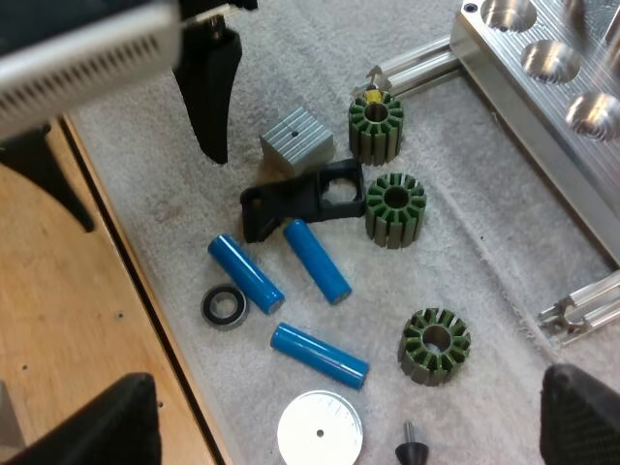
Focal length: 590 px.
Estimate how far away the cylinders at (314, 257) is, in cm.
41.9
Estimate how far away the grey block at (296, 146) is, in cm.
42.7
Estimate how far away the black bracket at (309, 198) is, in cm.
41.8
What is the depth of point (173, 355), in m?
0.389
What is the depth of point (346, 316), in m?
0.393
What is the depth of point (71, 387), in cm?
38.2
